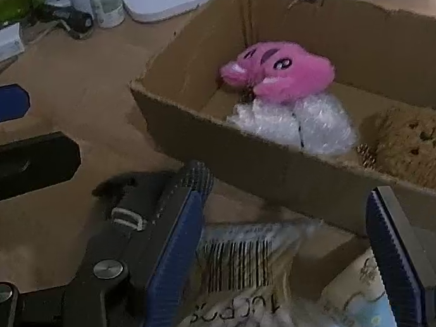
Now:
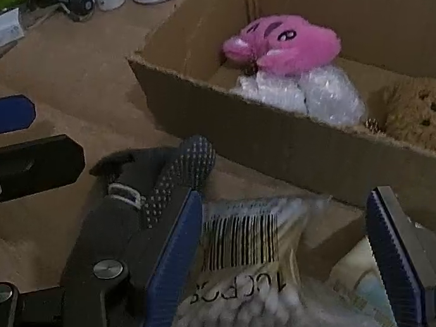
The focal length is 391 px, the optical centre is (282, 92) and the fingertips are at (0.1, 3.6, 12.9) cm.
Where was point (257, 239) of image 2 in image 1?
[252, 263]
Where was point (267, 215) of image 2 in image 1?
[262, 241]
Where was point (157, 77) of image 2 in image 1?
[157, 106]
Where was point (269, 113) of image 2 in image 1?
[264, 146]
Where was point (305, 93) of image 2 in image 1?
[300, 122]
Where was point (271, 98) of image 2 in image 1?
[267, 128]
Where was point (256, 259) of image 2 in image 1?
[252, 282]
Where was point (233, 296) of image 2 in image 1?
[230, 316]
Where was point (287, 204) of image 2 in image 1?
[281, 229]
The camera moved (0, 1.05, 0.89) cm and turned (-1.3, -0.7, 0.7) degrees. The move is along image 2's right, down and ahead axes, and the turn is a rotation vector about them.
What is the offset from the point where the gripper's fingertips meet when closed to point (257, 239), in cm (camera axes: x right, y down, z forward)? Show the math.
In image 1: (252, 263)
Lens distortion: too large to triangulate
Depth ~ 13.7 cm
Right of the camera ~ -0.9 cm
Down from the camera ~ 5.4 cm
Offset = (right, down, depth) - fingertips = (-0.9, 5.4, 13.7) - (0.1, 3.6, 12.9) = (-1.0, 1.8, 0.8) cm
Between the fingers? no
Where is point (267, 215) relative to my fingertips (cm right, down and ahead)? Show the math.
In image 1: (262, 241)
Lens distortion: too large to triangulate
Depth ~ 15.0 cm
Right of the camera ~ -0.6 cm
Down from the camera ~ 4.9 cm
Offset = (right, down, depth) - fingertips = (-0.6, 4.9, 15.0) - (0.1, 3.6, 12.9) = (-0.7, 1.3, 2.1) cm
Between the fingers? no
